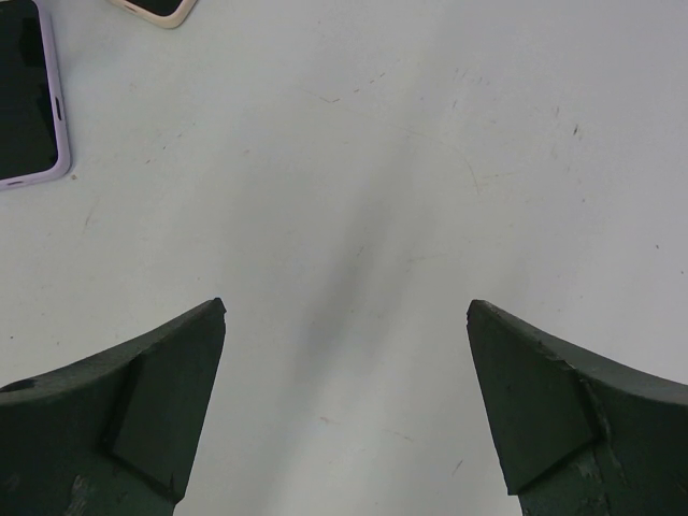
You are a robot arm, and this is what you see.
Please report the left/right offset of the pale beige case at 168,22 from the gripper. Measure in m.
0.144 meters to the left.

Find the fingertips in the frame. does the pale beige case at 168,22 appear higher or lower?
Higher.

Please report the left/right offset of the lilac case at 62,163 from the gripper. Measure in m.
0.216 meters to the left.

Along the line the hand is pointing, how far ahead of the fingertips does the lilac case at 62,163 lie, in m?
0.175 meters.

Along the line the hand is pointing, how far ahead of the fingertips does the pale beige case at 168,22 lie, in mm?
278 millimeters.

